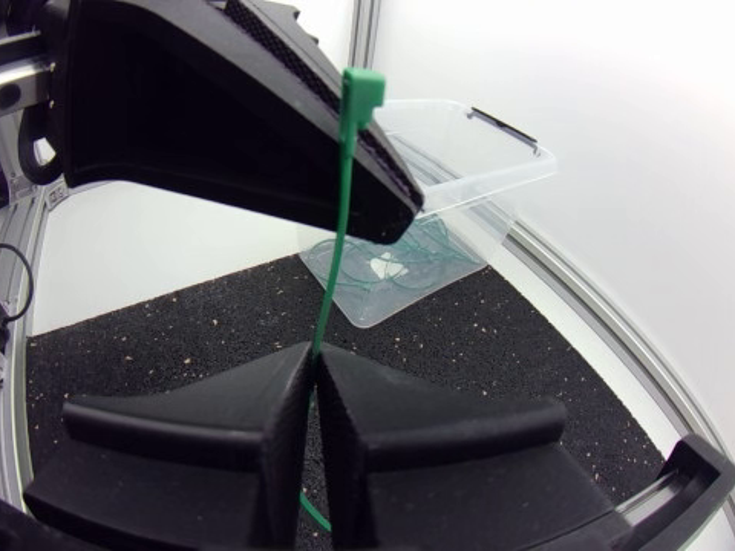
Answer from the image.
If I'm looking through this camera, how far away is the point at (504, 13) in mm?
Approximately 403 millimeters
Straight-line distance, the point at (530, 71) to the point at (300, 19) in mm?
Approximately 454 millimeters
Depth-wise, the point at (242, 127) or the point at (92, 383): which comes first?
The point at (242, 127)
